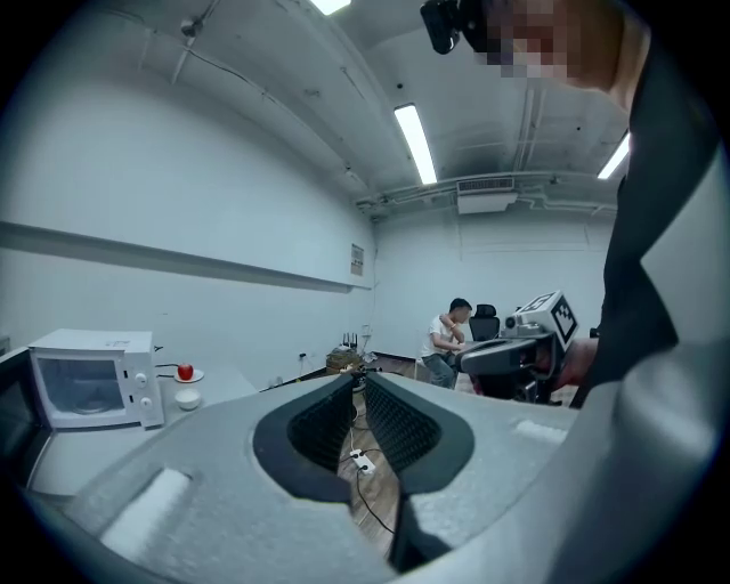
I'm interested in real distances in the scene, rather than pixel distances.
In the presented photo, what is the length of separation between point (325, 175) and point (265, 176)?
109.0 cm

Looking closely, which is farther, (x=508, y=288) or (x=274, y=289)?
(x=508, y=288)

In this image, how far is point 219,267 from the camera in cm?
133.9

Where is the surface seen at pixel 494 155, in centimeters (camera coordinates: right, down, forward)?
(201.4, -205.1, 185.6)

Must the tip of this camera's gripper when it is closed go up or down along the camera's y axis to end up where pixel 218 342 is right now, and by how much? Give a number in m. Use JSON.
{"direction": "down", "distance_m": 0.453}

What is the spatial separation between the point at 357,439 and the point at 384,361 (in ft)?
7.00

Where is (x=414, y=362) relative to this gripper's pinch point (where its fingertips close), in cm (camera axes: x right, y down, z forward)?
(102.2, 139.4, 309.7)

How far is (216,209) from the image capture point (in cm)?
117.1

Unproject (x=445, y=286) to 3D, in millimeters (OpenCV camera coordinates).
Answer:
(1554, -48, 3065)

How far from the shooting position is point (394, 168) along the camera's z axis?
2.42 m

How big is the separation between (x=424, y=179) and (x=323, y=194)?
1.46 meters

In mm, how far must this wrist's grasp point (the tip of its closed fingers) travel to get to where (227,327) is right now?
1879

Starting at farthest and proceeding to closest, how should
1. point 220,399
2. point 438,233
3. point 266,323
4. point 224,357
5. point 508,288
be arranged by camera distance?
point 438,233, point 508,288, point 266,323, point 224,357, point 220,399

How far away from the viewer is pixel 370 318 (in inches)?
145.40

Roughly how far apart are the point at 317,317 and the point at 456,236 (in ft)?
9.54

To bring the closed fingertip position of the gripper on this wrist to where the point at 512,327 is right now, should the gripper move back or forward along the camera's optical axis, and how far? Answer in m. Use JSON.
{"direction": "forward", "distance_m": 0.099}

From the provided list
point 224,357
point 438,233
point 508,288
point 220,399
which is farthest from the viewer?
point 438,233

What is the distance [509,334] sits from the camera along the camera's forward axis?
21.2 centimetres

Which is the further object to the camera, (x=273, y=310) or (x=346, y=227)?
(x=346, y=227)

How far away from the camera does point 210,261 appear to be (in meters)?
1.26

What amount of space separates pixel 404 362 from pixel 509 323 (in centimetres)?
336.0

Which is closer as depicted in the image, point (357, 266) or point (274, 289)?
point (274, 289)

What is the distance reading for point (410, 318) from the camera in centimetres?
333.9

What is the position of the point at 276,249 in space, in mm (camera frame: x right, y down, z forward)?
(-945, -443, 1760)

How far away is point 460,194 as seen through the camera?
234.1cm

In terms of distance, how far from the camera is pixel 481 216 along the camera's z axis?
2.78 meters

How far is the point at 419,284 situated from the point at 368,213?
1.83 meters
